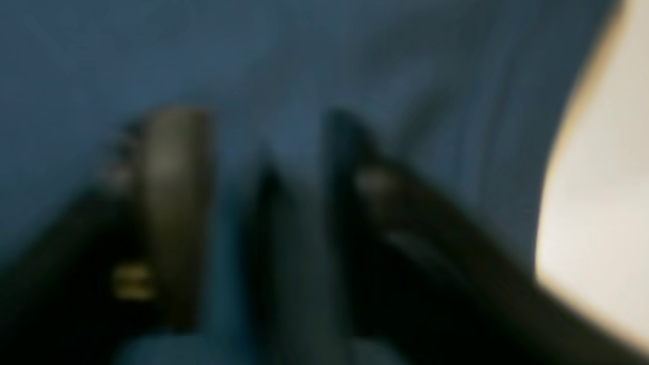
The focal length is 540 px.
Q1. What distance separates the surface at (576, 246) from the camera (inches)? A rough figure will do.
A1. Estimated at 7 in.

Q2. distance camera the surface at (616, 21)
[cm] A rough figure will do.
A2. Around 17 cm.

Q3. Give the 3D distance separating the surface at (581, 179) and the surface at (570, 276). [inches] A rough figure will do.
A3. Approximately 1 in.

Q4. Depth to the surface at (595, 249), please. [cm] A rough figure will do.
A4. The surface at (595, 249) sits about 17 cm away.

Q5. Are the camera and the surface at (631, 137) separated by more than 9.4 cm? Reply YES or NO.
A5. YES

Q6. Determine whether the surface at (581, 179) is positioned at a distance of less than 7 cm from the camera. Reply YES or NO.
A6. NO

